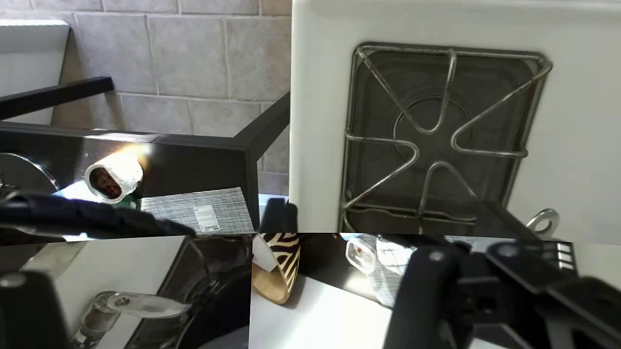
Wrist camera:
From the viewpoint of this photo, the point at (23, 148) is 77 centimeters away.
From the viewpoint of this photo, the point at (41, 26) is 134 centimeters away.
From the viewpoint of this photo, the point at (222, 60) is 139 centimeters away.
